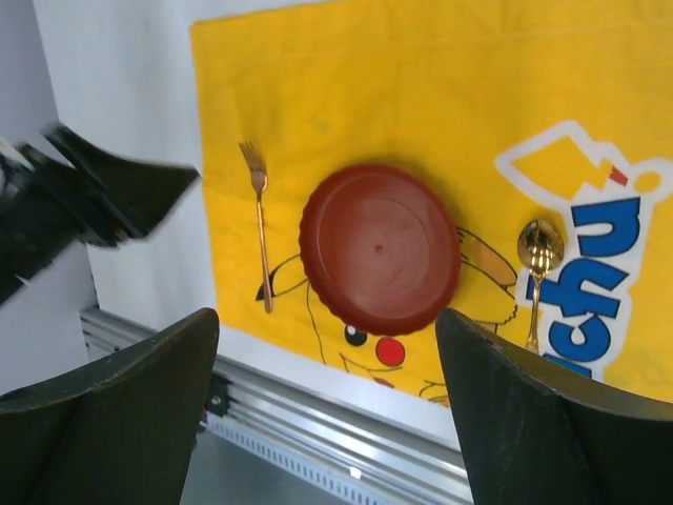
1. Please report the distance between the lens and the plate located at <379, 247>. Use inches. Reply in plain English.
The plate located at <379, 247> lies at roughly 16.4in from the camera.
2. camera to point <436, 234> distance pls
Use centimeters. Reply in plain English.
Looking through the camera, point <436, 234> is about 37.7cm away.
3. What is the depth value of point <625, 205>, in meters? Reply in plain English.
The depth of point <625, 205> is 0.299m.
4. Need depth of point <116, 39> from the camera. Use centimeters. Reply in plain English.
Measured from the camera, point <116, 39> is 53.8cm away.
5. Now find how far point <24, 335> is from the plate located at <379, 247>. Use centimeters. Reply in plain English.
A string stretched from the plate located at <379, 247> to point <24, 335> would measure 71.1cm.
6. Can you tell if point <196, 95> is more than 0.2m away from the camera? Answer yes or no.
Yes.
